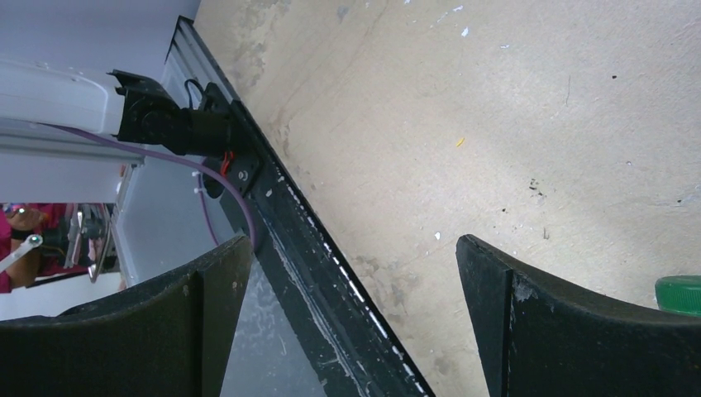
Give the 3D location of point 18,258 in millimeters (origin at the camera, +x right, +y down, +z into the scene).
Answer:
(-1283, 209, 1335)

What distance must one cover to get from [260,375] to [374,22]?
438 mm

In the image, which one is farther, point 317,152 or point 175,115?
point 175,115

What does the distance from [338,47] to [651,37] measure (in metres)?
0.27

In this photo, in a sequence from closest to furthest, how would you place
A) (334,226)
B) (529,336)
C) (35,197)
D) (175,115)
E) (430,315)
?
1. (529,336)
2. (430,315)
3. (334,226)
4. (175,115)
5. (35,197)

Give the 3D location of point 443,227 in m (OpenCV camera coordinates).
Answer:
(0.071, 0.019, 0.295)

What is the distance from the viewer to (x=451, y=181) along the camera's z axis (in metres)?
0.29

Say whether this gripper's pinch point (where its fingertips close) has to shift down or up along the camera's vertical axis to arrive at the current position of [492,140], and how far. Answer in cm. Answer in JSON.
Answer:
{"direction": "up", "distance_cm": 6.3}

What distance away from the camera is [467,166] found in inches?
11.04

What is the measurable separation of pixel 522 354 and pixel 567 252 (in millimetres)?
171

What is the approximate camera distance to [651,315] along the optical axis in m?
0.07

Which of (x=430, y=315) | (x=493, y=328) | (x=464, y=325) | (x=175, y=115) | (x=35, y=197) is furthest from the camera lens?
(x=35, y=197)

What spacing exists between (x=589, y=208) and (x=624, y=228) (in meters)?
0.02

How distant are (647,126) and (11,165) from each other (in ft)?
3.76

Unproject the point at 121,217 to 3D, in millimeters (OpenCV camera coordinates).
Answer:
(-574, 33, 863)

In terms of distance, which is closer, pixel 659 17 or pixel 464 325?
pixel 659 17

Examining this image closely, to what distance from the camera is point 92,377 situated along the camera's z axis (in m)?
0.06

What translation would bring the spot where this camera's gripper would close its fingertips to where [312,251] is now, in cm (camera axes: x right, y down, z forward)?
(-4.9, 3.7, 25.0)

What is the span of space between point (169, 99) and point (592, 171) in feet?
1.43

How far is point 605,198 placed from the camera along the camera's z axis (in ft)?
0.72

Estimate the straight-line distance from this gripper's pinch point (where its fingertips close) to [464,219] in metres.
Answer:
0.16

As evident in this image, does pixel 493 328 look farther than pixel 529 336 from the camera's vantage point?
Yes

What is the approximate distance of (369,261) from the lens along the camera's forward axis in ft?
1.14

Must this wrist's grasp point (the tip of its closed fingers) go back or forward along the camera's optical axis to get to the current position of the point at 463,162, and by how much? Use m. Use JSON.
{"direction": "forward", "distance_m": 0.133}

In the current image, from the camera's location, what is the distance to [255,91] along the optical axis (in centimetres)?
48.6

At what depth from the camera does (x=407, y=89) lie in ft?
1.04

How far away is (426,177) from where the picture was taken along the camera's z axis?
1.002 ft
